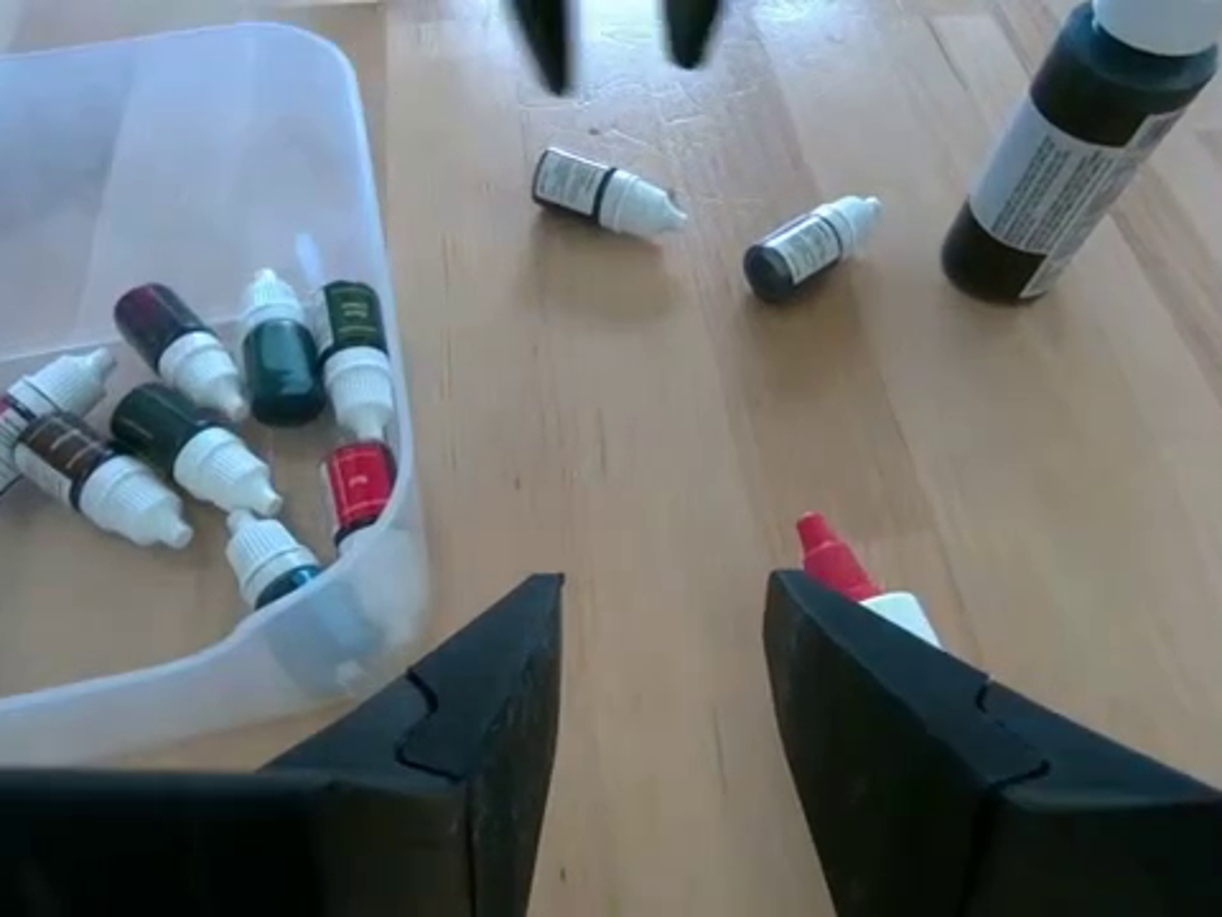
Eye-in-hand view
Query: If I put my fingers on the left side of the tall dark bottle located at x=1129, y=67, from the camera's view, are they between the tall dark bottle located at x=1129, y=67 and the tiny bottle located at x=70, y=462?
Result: Yes
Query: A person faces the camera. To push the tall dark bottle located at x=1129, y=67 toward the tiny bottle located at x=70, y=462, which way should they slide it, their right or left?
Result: Right
